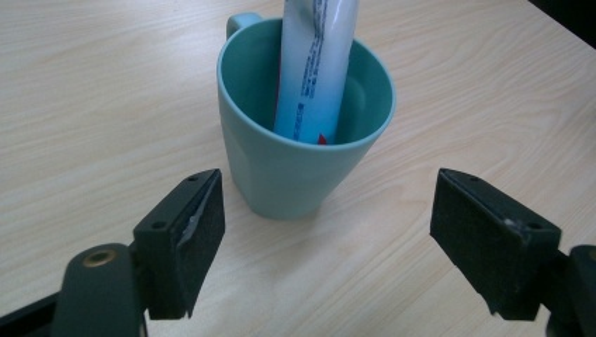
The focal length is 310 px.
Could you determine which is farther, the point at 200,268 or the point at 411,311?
the point at 411,311

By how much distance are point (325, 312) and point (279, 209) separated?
0.069 metres

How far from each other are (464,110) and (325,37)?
0.788 feet

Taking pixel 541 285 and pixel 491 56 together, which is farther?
pixel 491 56

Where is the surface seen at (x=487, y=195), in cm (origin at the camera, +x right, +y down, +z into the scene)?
(5.0, 0.7, 8.0)

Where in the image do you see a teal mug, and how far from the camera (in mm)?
[302,160], 131 mm

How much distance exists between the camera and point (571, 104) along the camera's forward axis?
358 millimetres

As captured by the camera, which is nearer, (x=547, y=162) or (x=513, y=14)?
(x=547, y=162)

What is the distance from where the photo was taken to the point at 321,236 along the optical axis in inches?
8.38

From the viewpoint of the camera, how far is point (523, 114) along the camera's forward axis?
0.330 m

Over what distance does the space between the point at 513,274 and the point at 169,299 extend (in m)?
0.077

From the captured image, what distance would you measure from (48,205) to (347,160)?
0.187 meters

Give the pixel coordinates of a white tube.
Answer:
(314, 66)

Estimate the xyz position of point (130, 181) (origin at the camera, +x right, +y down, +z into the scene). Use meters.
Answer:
(-0.114, 0.009, 0.206)

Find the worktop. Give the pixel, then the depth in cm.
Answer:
[106, 106], 23.2 cm

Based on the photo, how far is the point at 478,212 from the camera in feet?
0.255

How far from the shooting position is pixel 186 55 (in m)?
0.275

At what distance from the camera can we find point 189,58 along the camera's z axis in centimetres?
27.4

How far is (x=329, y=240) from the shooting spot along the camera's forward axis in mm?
212

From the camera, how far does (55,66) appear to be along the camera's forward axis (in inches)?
9.49

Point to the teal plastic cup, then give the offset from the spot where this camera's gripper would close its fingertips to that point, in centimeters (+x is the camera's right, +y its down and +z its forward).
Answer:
[291,177], offset (-1.3, -0.3, 3.4)
